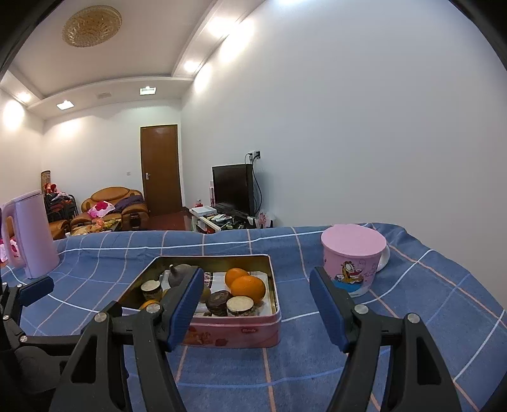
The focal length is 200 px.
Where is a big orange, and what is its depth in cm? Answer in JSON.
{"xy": [250, 286], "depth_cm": 24.3}
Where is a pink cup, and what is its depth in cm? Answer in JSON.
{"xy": [352, 248], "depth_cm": 24.0}
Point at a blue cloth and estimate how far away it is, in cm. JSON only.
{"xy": [97, 266], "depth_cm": 32.5}
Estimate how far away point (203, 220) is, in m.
1.997
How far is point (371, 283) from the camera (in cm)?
25.1
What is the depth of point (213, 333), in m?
0.175
